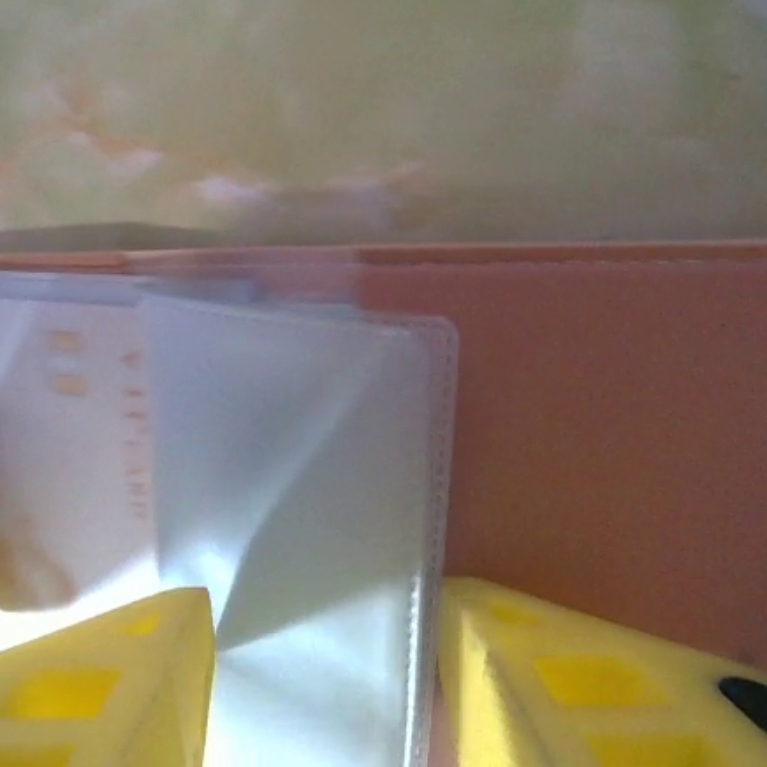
To bring the tool in line with the card holder at column 623, row 433, nudge it right.
For the fingers to point right at the card holder at column 623, row 433, the wrist-cam view says move up.
